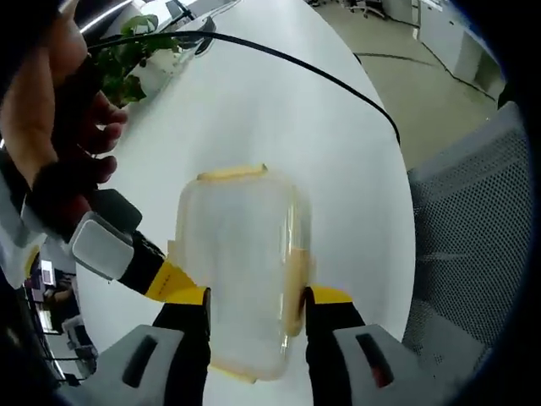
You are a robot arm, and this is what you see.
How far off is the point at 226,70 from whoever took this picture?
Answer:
The point at 226,70 sits about 312 mm away.
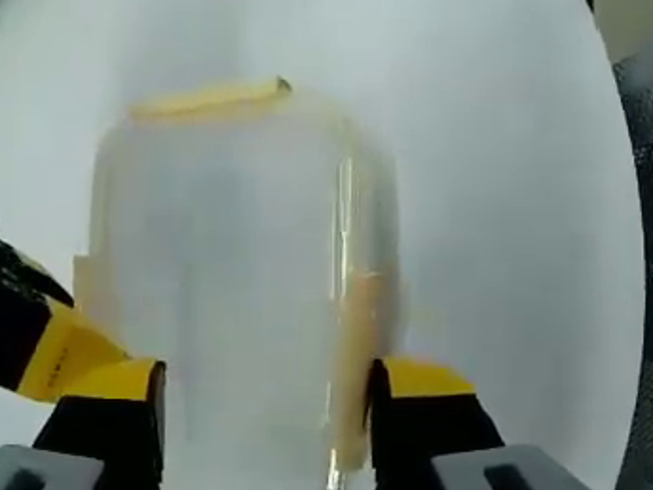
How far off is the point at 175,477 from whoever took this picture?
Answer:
The point at 175,477 sits about 220 mm away.
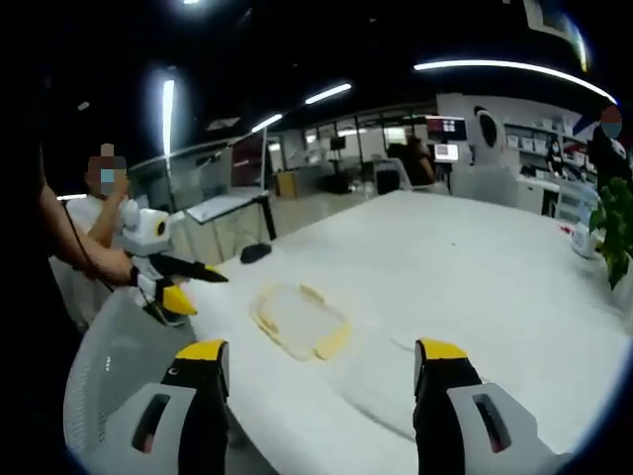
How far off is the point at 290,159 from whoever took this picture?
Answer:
The point at 290,159 sits about 5130 mm away.
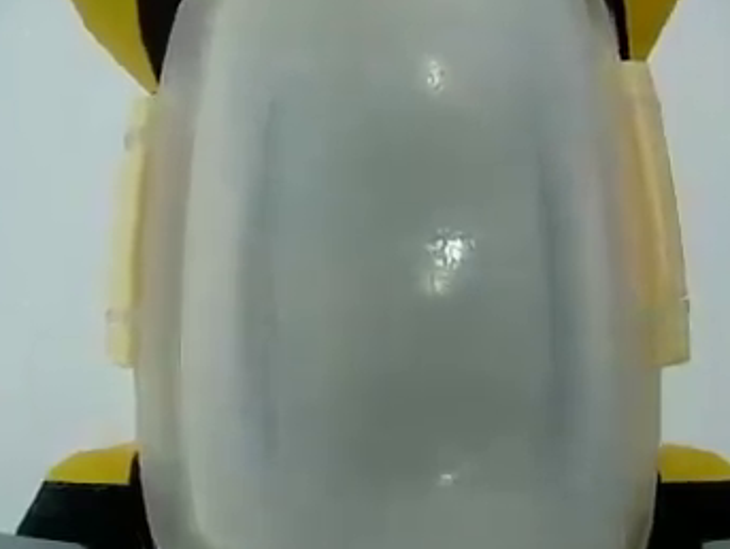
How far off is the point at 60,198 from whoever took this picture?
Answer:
The point at 60,198 sits about 192 mm away.
